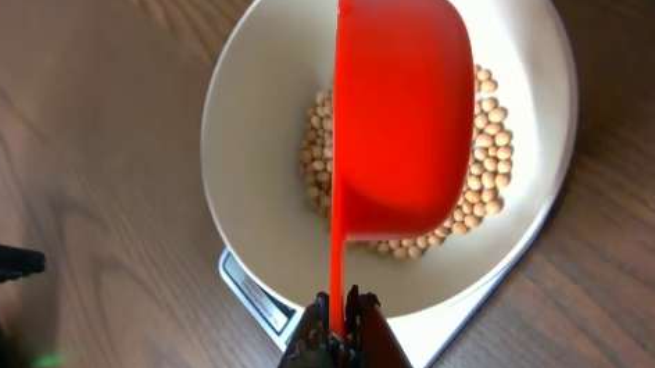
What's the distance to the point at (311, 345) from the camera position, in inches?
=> 3.2 in.
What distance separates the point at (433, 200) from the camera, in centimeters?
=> Its depth is about 9.6 cm.
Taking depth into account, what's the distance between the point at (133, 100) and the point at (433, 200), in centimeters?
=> Just about 40.0 cm.
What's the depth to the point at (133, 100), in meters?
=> Its depth is about 0.428 m.
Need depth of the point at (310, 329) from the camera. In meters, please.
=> Somewhere near 0.087 m.
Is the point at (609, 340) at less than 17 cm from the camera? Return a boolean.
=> False
